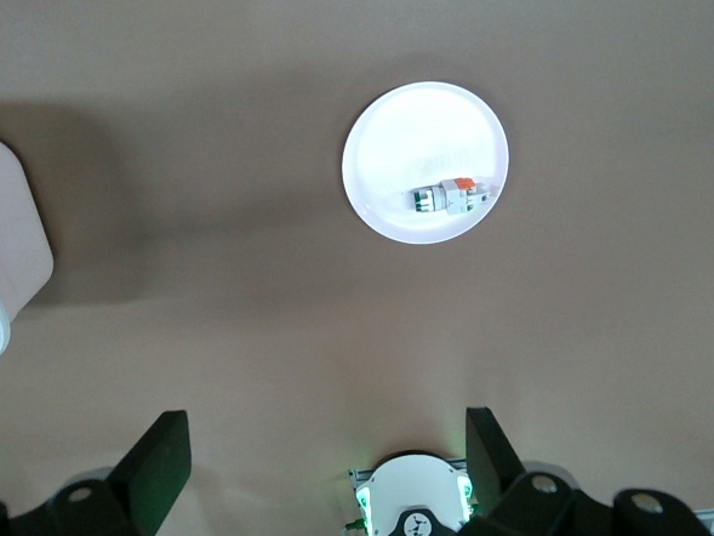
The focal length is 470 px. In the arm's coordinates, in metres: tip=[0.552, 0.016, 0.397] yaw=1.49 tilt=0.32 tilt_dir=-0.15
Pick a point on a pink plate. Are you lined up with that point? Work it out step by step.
Pink plate: at (387, 154)
Going straight down, the gripper lands at: (352, 152)
Gap right in the image ≈ 0.039 m
Gap up in the image ≈ -0.004 m
Image right, in the arm's axes = (cos(yaw), sin(yaw)) = (cos(1.49), sin(1.49)) = (0.081, 0.997)
Image up, in the arm's axes = (-sin(yaw), cos(yaw)) = (-0.997, 0.081)
Move = gap right × image right + gap up × image up = 0.039 × (0.081, 0.997) + (-0.004) × (-0.997, 0.081) = (0.007, 0.039) m
New position = tip + move = (0.552, 0.016) + (0.007, 0.039) = (0.559, 0.055) m
Distance to move = √(0.007² + 0.039²) = 0.040 m
Lined up (within 0.02 m)? 0.040 ≥ 0.02, so no
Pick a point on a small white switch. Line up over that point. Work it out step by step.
Small white switch: at (453, 197)
Going straight down, the gripper lands at: (352, 152)
Gap right in the image ≈ 0.112 m
Gap up in the image ≈ -0.044 m
Image right, in the arm's axes = (cos(yaw), sin(yaw)) = (cos(1.49), sin(1.49)) = (0.081, 0.997)
Image up, in the arm's axes = (-sin(yaw), cos(yaw)) = (-0.997, 0.081)
Move = gap right × image right + gap up × image up = 0.112 × (0.081, 0.997) + (-0.044) × (-0.997, 0.081) = (0.053, 0.108) m
New position = tip + move = (0.552, 0.016) + (0.053, 0.108) = (0.605, 0.124) m
Distance to move = √(0.053² + 0.108²) = 0.120 m
Already lined up (within 0.02 m)? 0.120 ≥ 0.02, so no
